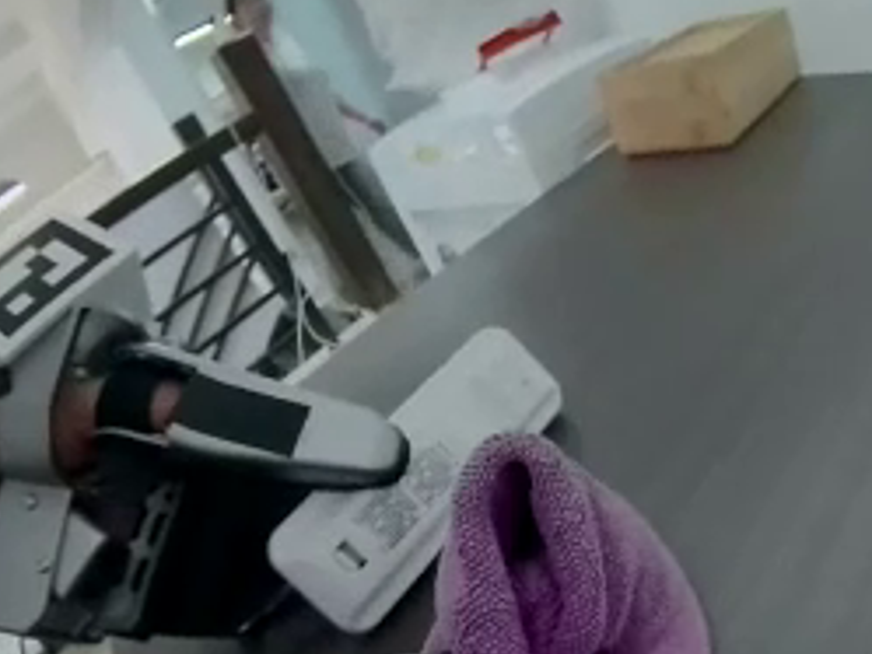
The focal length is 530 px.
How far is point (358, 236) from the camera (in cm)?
203.6
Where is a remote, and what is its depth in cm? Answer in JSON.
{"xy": [418, 477], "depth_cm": 18.3}
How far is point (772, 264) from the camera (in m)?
0.268
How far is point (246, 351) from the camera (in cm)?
229.8
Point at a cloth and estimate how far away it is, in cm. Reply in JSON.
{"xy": [537, 624], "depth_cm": 9.7}
